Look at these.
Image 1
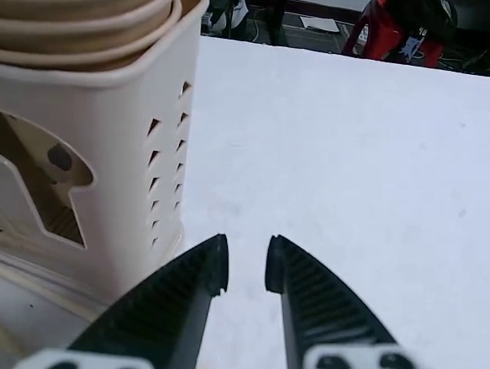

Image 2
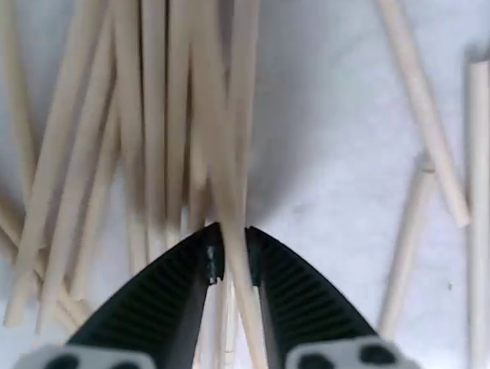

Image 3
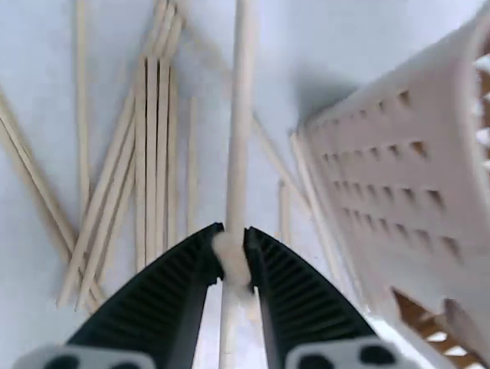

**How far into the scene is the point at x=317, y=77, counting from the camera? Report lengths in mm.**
240

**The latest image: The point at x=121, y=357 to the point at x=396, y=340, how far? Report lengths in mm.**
221

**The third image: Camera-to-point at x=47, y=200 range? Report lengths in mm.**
225

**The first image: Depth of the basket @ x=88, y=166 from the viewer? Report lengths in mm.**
132

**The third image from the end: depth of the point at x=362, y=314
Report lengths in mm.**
92

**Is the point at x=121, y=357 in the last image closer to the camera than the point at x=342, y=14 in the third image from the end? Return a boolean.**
True

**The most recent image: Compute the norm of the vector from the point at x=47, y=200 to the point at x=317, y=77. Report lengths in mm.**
179

